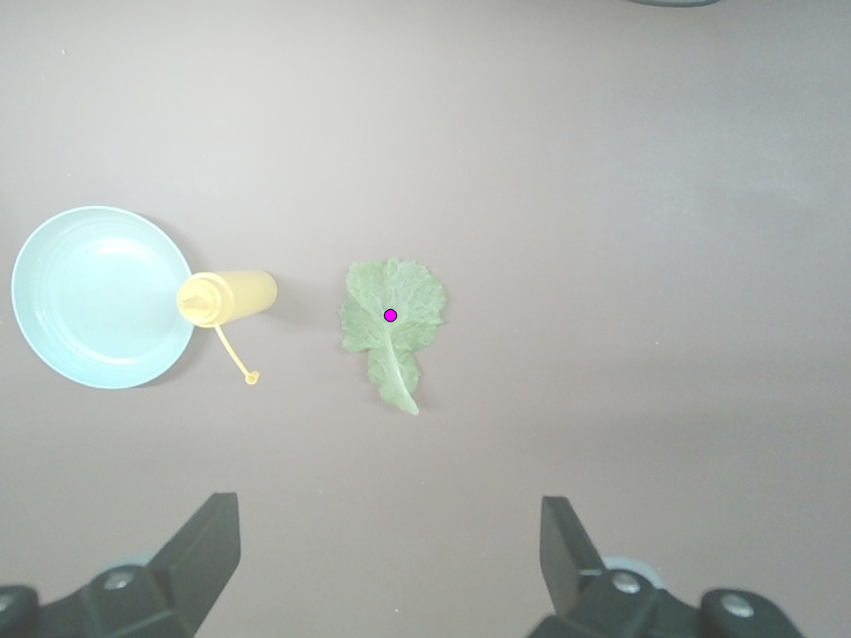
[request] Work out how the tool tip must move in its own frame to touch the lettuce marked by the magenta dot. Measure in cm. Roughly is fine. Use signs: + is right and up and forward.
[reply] (-3, 2, 40)
